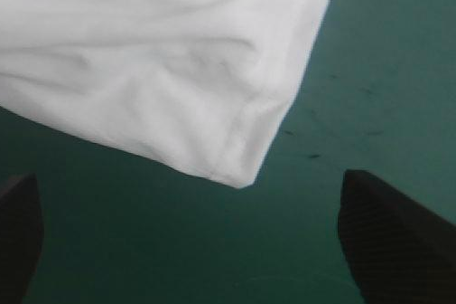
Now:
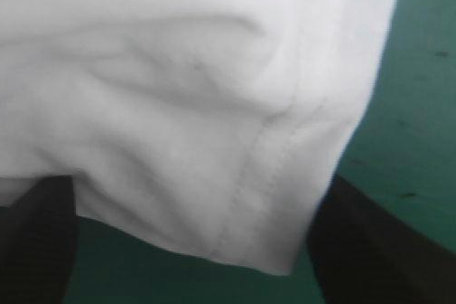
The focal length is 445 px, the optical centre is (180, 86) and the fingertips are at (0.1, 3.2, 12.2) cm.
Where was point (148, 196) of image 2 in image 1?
[181, 139]
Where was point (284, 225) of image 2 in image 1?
[251, 157]
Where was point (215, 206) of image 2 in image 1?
[216, 145]
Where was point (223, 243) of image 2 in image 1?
[219, 165]
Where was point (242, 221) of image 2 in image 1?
[230, 153]
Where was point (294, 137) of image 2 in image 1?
[260, 109]
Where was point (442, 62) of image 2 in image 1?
[333, 81]
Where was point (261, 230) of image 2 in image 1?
[240, 158]
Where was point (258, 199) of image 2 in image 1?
[240, 141]
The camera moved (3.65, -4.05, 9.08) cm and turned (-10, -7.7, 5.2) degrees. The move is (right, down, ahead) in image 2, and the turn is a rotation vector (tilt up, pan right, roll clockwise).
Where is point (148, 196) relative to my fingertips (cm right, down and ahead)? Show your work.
Same point in image 1: (181, 139)
Lens distortion: small
Corrected for the turn = (181, 139) rotated by (10, 7.7, -5.2) degrees = (242, 58)
Parallax in y = 58 − 196 = -138 px
Pixels from centre = 58 − 86 = -28 px
Depth = (focal length × move down − pixels from centre × move ahead) ÷ parallax = (445 × (-4.05) − (-28) × 9.08) ÷ (-138) = (-1802.25 − (-254.24)) ÷ (-138) = -1548.01 ÷ (-138) = 11.2 cm
Right of the camera = (x − centre x) × depth ÷ focal length = (148 − 180) × 11.2 ÷ 445 = -0.8 cm
Down from the camera = (y − centre y) × depth ÷ focal length = (196 − 86) × 11.2 ÷ 445 = 2.8 cm
Offset = (right, down, depth) − fingertips = (-0.8, 2.8, 11.2) − (0.1, 3.2, 12.2) = (-0.9, -0.4, -1.0) cm
Would closing now pinch that exact spot? yes
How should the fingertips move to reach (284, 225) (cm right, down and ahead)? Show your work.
Same point in image 1: (251, 157)
Lens distortion: small
Corrected for the turn = (251, 157) rotated by (10, 7.7, -5.2) degrees = (316, 70)
Parallax in y = 70 − 225 = -155 px
Pixels from centre = 70 − 86 = -16 px
Depth = (focal length × move down − pixels from centre × move ahead) ÷ parallax = (445 × (-4.05) − (-16) × 9.08) ÷ (-155) = (-1802.25 − (-145.28)) ÷ (-155) = -1656.97 ÷ (-155) = 10.7 cm
Right of the camera = (x − centre x) × depth ÷ focal length = (284 − 180) × 10.7 ÷ 445 = 2.5 cm
Down from the camera = (y − centre y) × depth ÷ focal length = (225 − 86) × 10.7 ÷ 445 = 3.3 cm
Offset = (right, down, depth) − fingertips = (2.5, 3.3, 10.7) − (0.1, 3.2, 12.2) = (2.4, 0.1, -1.5) cm
Would closing now pinch that exact spot? maybe
